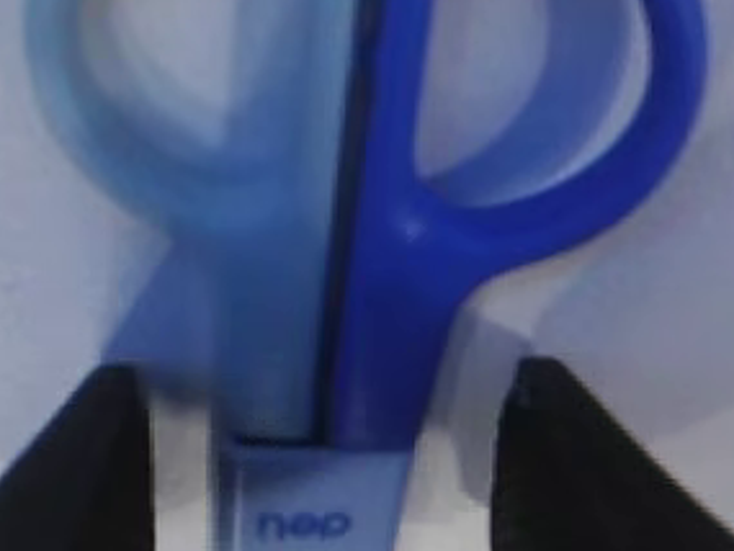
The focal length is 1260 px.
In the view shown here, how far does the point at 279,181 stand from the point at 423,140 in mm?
13

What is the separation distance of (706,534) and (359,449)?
0.035m

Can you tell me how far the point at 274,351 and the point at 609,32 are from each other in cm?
3.9

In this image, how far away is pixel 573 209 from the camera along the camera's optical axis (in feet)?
0.342

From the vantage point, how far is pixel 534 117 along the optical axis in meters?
0.107

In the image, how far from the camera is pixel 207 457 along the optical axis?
12.6cm

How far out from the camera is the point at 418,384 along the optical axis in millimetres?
112

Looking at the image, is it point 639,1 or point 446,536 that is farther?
point 446,536

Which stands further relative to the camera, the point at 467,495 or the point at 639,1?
the point at 467,495

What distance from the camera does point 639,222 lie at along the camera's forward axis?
114 millimetres

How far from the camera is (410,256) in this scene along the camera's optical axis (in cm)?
10.5

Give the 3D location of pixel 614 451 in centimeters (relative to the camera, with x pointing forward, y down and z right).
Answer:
(10.0, 1.3, 1.9)

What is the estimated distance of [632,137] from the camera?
102 millimetres

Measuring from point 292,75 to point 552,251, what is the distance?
0.026 metres

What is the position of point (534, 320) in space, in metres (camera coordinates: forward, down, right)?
(0.119, 0.004, 0.015)

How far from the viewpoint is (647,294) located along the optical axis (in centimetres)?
11.8

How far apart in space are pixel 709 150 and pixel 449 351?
0.030m

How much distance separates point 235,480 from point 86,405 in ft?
0.056

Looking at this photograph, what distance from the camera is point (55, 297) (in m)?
0.115

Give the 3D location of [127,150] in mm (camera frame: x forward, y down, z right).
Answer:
(103, -10, -20)
